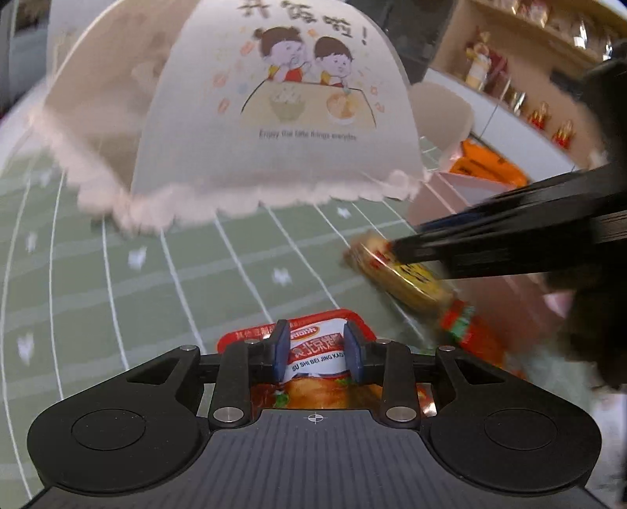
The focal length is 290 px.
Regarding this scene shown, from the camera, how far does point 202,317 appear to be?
0.170 metres

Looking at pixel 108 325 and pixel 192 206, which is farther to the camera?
pixel 192 206

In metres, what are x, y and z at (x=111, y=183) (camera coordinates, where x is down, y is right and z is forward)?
(-0.068, -0.184, 0.213)

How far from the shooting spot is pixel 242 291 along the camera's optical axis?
0.193 meters

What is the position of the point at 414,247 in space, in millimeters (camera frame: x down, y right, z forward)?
(-6, 57, 159)

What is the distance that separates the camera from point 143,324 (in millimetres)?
152

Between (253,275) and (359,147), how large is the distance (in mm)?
205

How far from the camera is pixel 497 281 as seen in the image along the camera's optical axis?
0.729 feet

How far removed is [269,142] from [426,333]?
0.719 feet

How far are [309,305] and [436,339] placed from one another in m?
0.105

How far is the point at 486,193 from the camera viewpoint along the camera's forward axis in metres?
0.343

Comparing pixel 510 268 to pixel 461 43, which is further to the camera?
pixel 461 43

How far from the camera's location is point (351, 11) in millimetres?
291

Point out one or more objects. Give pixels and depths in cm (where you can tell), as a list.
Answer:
- red-and-green wrapper (470,333): 20.7 cm
- green checked tablecloth (157,274): 18.0 cm
- red snack packet (314,364)
- domed mesh food cover (298,98)

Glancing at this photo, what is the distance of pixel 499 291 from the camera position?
22.1cm

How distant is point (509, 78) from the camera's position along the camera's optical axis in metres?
0.976

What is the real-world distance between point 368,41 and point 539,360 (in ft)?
1.402

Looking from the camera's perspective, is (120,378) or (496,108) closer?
(120,378)
